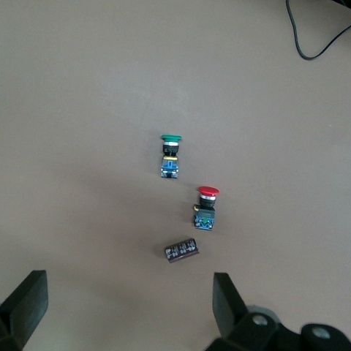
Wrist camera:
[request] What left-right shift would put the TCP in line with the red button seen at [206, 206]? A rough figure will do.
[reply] The sideways correction needed to align the end effector with the red button seen at [206, 206] is 12 cm right.
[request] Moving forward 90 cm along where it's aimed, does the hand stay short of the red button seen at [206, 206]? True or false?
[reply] false
